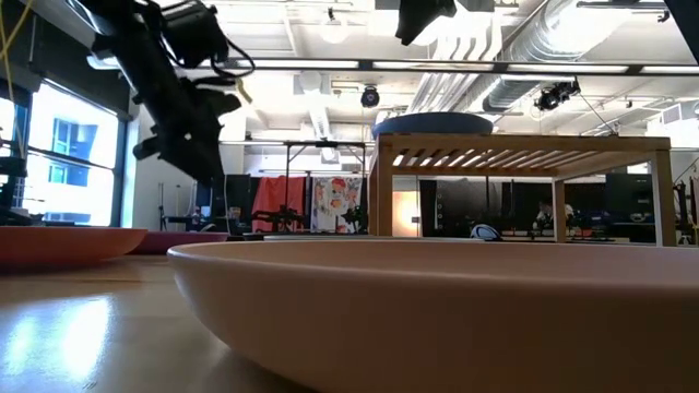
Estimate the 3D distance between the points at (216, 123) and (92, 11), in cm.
18.1
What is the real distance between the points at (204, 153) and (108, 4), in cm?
19.7
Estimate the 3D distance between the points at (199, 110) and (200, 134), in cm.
4.0
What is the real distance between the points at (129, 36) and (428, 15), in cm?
40.1
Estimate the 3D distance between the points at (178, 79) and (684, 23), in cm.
61.5
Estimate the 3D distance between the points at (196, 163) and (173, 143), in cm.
3.9
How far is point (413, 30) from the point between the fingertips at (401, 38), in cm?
2.4
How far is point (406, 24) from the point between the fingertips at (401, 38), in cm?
2.6
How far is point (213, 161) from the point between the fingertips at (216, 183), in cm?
3.8
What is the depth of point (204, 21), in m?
0.460
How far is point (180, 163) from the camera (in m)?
0.483
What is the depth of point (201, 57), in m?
0.474
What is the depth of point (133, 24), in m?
0.454
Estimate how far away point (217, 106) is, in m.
0.419
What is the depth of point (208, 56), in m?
0.480
